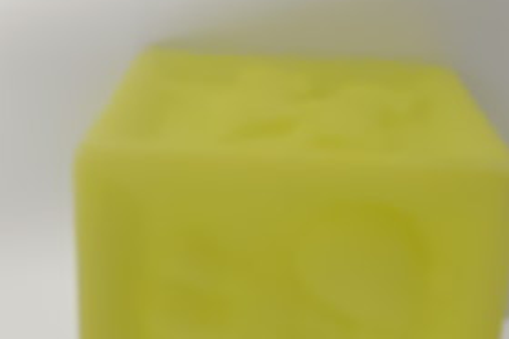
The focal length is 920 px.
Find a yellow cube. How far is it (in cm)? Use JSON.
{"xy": [295, 220], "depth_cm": 11.2}
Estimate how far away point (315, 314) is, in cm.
11.6
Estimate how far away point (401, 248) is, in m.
0.114
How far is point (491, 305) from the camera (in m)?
0.117
